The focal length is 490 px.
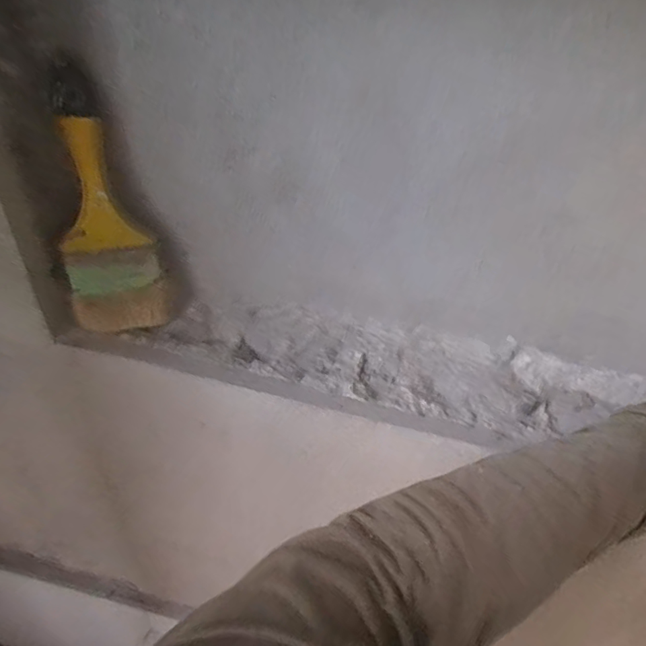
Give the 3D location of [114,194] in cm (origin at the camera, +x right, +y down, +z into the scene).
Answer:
(-16.6, -10.2, 38.6)

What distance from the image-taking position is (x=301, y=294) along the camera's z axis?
0.444 meters

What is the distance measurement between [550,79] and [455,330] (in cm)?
21.1

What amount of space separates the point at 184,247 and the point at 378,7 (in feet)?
0.773

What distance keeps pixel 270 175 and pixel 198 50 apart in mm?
94

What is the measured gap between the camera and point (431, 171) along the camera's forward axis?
346 mm

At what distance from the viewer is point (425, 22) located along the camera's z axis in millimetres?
288

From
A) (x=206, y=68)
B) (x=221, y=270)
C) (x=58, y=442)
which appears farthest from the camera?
(x=58, y=442)

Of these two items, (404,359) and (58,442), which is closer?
(404,359)

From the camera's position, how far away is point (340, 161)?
13.89 inches

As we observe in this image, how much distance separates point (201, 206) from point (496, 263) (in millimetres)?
240

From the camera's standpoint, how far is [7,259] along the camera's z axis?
506 mm

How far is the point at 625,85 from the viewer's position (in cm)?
28.3

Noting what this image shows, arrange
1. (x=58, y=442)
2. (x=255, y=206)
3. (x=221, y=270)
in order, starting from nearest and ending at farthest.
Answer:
(x=255, y=206) < (x=221, y=270) < (x=58, y=442)

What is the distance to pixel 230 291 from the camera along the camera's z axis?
0.444 m

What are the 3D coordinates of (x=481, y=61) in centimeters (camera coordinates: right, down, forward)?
(9.6, -15.9, 29.5)

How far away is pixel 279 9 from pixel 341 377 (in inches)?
10.98

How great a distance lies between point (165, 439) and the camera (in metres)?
0.477

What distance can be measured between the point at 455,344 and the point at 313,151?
0.701 feet

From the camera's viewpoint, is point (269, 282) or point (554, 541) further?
point (269, 282)

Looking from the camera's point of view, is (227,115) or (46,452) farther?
(46,452)

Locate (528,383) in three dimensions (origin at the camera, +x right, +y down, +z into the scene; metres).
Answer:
(0.191, 0.057, 0.451)

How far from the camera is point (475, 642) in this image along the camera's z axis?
27.1 centimetres
